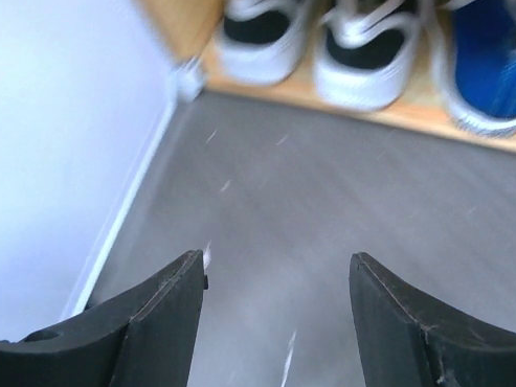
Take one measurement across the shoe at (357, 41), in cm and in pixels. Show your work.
Actual span ≈ 7.5 cm
Edge pixels: (321, 33), (415, 55)
Apparent span = √((415 − 321)² + (55 − 33)²) = 97 px
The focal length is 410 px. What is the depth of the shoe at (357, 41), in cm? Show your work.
Depth = focal length × actual span ÷ apparent span = 410 × 7.5 ÷ 97 = 31.7 cm
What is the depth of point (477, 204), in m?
0.314
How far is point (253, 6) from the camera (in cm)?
32.4
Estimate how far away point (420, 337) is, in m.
0.075
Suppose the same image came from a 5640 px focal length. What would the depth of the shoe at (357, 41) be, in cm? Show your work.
Depth = focal length × actual span ÷ apparent span = 5640 × 7.5 ÷ 97 = 436.1 cm
